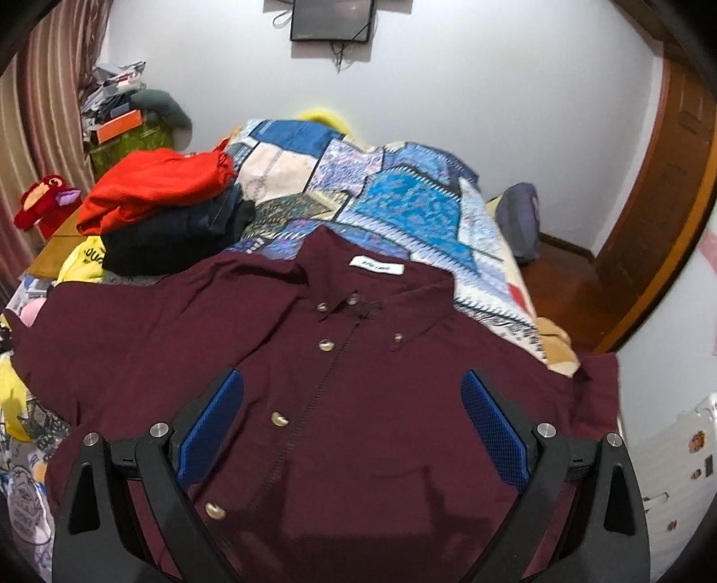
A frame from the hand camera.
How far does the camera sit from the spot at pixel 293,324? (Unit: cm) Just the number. 27.8
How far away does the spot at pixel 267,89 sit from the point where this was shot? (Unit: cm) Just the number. 111.7
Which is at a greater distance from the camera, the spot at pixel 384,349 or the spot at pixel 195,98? spot at pixel 195,98
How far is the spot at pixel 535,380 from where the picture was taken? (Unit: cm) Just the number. 27.4
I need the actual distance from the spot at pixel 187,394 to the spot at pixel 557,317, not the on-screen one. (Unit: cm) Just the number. 149.2
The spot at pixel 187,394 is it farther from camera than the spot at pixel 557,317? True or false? false
